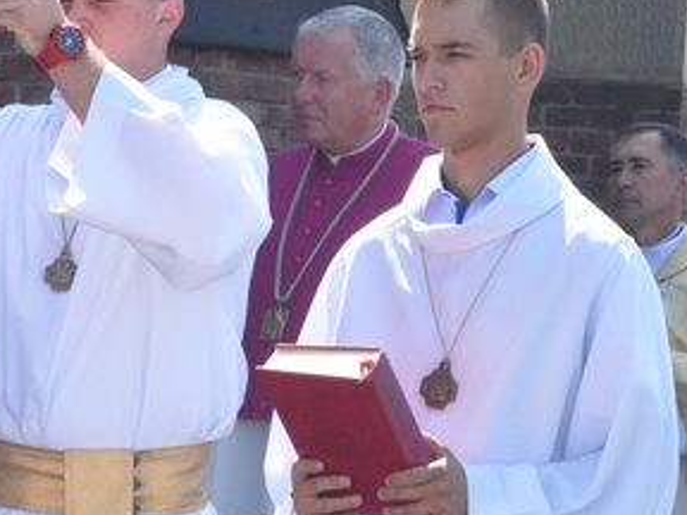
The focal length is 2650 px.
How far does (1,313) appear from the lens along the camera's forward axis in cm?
534

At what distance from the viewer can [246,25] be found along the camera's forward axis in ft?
30.4

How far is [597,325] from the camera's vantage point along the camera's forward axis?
4.46m

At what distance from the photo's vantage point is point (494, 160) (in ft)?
15.1

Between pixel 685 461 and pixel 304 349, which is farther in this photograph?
pixel 685 461

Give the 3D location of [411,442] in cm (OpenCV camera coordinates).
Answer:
(11, 29, 416)

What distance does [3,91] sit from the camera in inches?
342

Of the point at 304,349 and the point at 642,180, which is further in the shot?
the point at 642,180

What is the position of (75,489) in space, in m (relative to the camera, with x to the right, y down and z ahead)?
(-0.53, 0.46, 5.26)

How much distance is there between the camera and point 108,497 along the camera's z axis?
207 inches

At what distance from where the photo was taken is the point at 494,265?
14.8 ft

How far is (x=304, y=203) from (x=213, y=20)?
2.39 metres

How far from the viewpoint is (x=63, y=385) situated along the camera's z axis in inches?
207

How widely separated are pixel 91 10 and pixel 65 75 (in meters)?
0.59

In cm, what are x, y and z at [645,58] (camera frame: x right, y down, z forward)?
(112, -74, 988)

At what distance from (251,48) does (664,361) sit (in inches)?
192

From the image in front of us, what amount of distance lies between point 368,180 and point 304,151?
0.29 meters

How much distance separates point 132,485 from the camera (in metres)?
5.30

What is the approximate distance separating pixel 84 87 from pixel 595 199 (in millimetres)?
5271

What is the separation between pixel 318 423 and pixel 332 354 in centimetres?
13
